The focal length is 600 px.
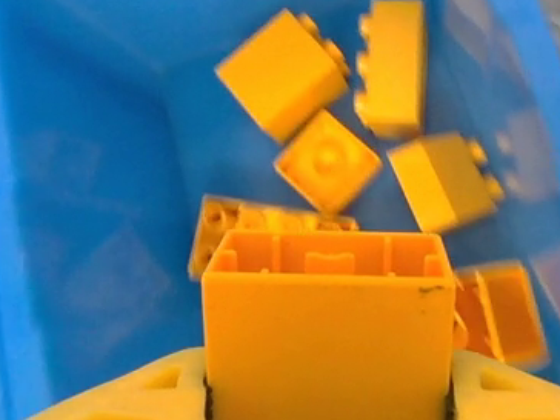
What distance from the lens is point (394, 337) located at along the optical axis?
78mm

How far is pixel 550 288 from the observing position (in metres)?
0.18

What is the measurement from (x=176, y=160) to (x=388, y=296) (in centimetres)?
20.7

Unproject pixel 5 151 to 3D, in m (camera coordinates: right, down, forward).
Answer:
(-0.074, -0.016, 0.168)

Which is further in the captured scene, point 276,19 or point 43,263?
point 276,19

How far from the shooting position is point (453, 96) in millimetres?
235

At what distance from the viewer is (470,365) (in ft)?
0.28

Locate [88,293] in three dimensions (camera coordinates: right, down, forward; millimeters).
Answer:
(-56, 24, 185)

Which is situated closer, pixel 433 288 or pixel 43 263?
pixel 433 288

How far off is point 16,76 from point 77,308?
7.0 centimetres

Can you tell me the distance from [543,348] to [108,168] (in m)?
0.16

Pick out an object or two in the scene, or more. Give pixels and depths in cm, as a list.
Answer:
- orange brick (322,385): 8.0 cm

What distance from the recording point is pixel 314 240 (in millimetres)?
86

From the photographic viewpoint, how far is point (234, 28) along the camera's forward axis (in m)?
0.26

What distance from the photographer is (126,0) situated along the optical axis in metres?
0.22

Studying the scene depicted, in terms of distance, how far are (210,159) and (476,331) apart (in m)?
0.14

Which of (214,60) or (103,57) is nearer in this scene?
(103,57)

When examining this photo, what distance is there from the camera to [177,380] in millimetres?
85
